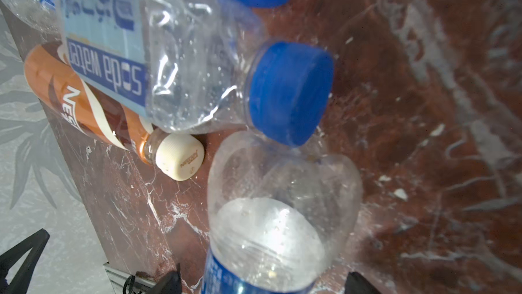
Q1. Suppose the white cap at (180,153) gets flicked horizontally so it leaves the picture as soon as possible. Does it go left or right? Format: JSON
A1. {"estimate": "left"}

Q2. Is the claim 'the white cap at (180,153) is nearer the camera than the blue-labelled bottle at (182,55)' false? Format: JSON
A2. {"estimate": "yes"}

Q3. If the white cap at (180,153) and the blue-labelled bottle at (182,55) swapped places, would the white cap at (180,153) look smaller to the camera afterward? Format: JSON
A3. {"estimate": "no"}

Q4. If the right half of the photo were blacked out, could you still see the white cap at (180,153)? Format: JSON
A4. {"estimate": "yes"}

